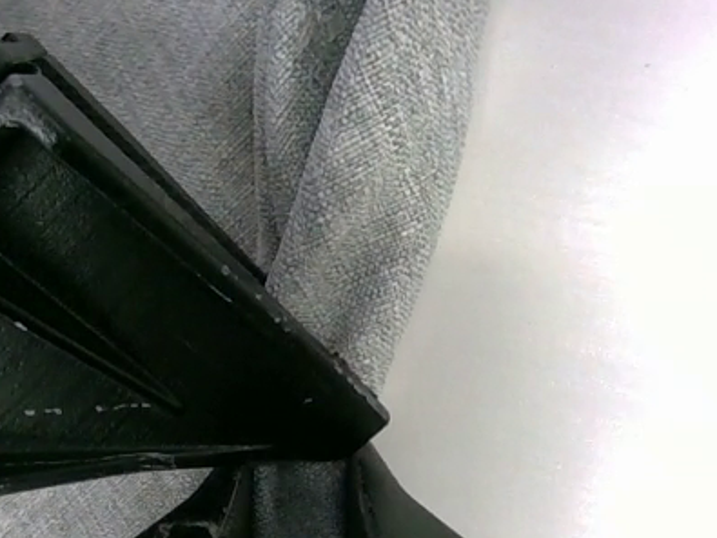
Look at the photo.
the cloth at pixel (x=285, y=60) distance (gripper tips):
7.7cm
